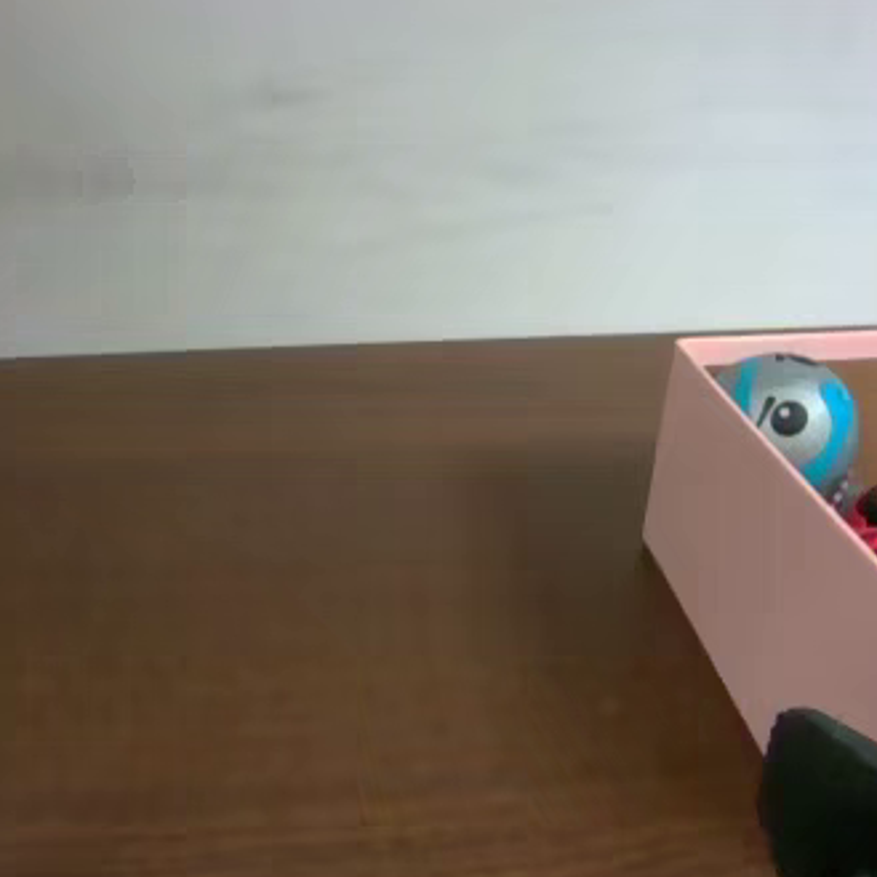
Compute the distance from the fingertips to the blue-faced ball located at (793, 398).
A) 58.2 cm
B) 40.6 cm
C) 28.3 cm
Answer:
C
